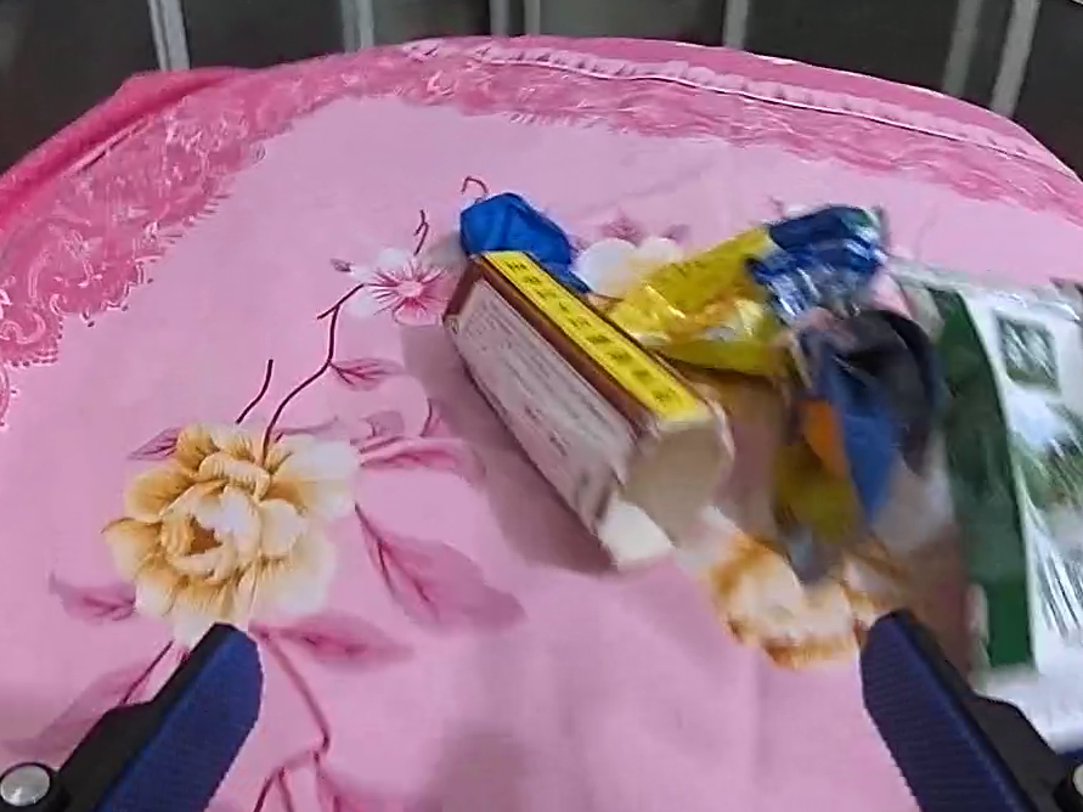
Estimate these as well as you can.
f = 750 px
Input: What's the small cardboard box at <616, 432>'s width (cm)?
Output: about 5cm
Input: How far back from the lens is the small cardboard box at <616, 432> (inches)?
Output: about 8in
